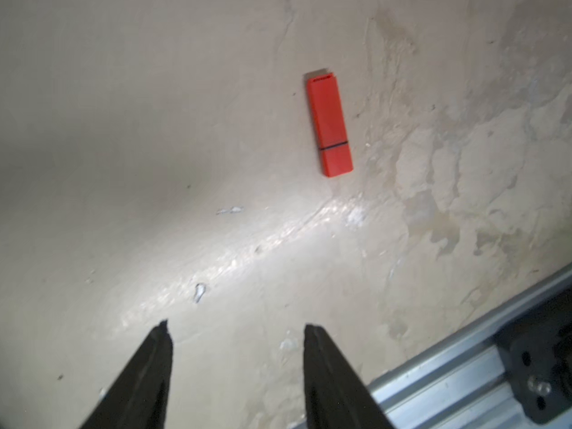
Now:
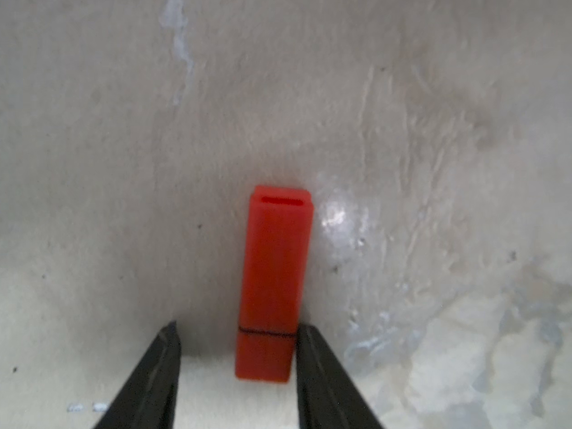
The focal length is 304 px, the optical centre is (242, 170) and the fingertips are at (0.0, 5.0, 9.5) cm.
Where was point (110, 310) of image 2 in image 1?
[246, 144]
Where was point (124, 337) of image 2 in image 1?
[253, 161]
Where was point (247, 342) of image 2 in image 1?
[324, 155]
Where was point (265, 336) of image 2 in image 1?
[336, 147]
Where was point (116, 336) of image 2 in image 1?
[248, 161]
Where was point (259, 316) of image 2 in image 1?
[327, 136]
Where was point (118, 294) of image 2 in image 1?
[252, 133]
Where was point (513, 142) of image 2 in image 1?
[426, 52]
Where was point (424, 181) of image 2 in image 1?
[392, 70]
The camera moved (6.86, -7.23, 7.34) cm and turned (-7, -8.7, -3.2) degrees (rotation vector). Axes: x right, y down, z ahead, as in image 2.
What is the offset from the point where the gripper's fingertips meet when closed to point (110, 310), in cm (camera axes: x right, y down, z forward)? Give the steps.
Match in image 1: (246, 144)
Lens distortion: small
Without the rotation = (246, 144) rotated by (7, 8.7, 3.2) degrees = (296, 107)
Disparity in y = 107 - 310 = -203 px
Pixels from centre = 107 - 170 = -63 px
Depth = (focal length · move down - pixels from centre · move ahead) / disparity = (304 · (-7.23) - (-63) · 7.34) / (-203) = (-2197.92 - (-462.42)) / (-203) = -1735.5 / (-203) = 8.5 cm
Right of the camera ≈ -3.7 cm
Down from the camera ≈ 3.7 cm
Offset = (right, down, depth) - fingertips = (-3.7, 3.7, 8.5) - (0.0, 5.0, 9.5) = (-3.7, -1.3, -1.0) cm
Between the fingers? maybe
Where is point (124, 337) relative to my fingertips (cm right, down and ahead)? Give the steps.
Match in image 1: (253, 161)
Lens distortion: small
Without the rotation = (253, 161) rotated by (7, 8.7, 3.2) degrees = (302, 125)
Disparity in y = 125 - 337 = -212 px
Pixels from centre = 125 - 170 = -45 px
Depth = (focal length · move down - pixels from centre · move ahead) / disparity = (304 · (-7.23) - (-45) · 7.34) / (-212) = (-2197.92 - (-330.3)) / (-212) = -1867.62 / (-212) = 8.8 cm
Right of the camera ≈ -3.4 cm
Down from the camera ≈ 4.5 cm
Offset = (right, down, depth) - fingertips = (-3.4, 4.5, 8.8) - (0.0, 5.0, 9.5) = (-3.4, -0.5, -0.7) cm
Between the fingers? maybe
